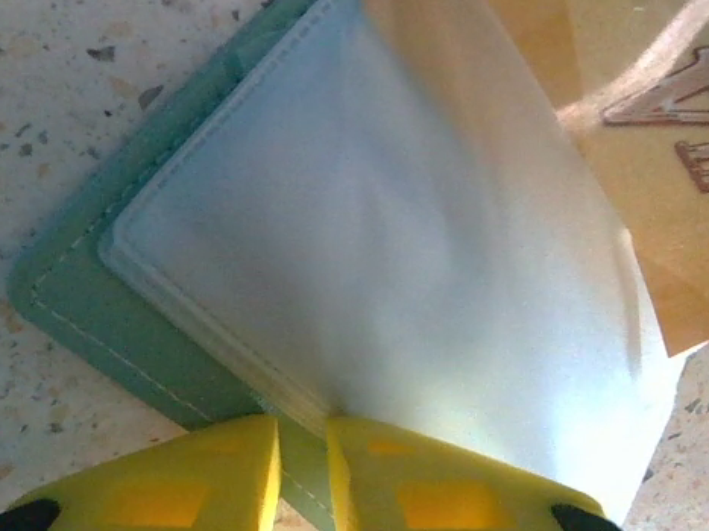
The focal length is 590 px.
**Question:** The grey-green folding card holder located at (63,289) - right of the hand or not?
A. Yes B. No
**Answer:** B

